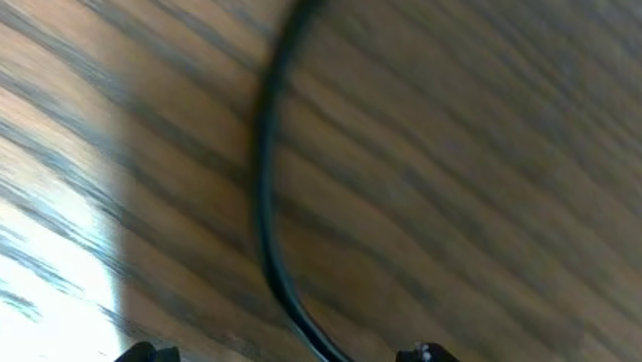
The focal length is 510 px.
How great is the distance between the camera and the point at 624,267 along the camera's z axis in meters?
0.13

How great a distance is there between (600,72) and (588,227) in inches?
1.43

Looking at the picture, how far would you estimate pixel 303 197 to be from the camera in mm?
111

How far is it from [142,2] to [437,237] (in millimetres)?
81

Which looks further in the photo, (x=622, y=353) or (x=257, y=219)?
(x=622, y=353)

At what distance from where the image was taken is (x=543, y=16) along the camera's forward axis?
4.57 inches

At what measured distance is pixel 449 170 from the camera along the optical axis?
117mm

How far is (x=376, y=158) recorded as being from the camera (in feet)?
0.37

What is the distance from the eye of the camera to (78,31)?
0.318 feet

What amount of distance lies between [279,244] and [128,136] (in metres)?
0.04

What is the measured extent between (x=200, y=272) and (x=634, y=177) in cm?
10.5

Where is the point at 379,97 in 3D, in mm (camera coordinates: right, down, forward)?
(12, -18, 111)

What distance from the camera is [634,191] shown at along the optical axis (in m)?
0.13

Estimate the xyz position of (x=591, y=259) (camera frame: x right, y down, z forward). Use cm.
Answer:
(6.6, 1.9, 12.7)

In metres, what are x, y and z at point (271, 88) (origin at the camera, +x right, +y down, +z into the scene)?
(-0.010, -0.019, 0.106)

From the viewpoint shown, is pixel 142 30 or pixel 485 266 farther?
pixel 485 266

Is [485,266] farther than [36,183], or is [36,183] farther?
[485,266]

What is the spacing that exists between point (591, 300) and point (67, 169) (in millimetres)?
126

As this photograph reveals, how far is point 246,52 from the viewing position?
10.4 centimetres

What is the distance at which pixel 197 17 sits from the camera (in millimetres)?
102
